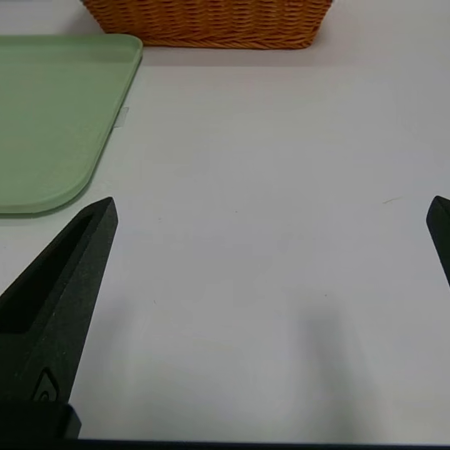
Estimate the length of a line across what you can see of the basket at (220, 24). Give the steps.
Real size ~ 22.6 cm
Edge pixels: (100, 24), (320, 24)
Size in the image = 320 - 100 = 220 px
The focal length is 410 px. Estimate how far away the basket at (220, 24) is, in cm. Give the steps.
Distance from the camera = focal length * real size / size in the image = 410 * 22.6 / 220 = 42.1 cm
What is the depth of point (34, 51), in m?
0.43
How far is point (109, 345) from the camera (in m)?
0.19
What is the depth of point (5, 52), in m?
0.42
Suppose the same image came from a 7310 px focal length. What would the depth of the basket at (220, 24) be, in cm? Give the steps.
Distance from the camera = focal length * real size / size in the image = 7310 * 22.6 / 220 = 750.9 cm
